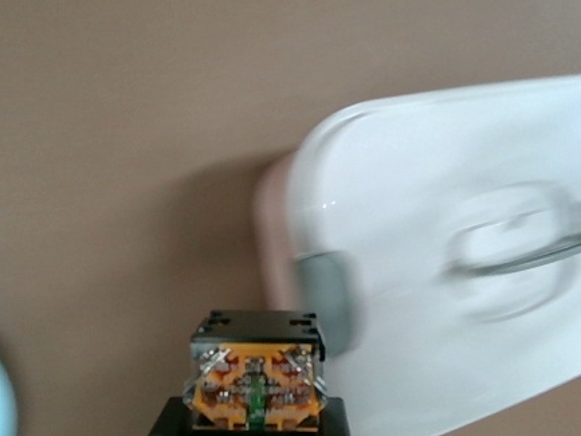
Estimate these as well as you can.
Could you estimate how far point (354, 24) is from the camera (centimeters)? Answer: 49.5 centimeters
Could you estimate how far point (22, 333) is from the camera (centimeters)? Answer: 39.1 centimeters
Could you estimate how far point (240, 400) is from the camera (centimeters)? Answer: 13.3 centimeters
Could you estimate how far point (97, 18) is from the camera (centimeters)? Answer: 40.7 centimeters
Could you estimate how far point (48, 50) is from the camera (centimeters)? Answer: 39.4 centimeters
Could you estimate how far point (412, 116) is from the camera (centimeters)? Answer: 34.1 centimeters
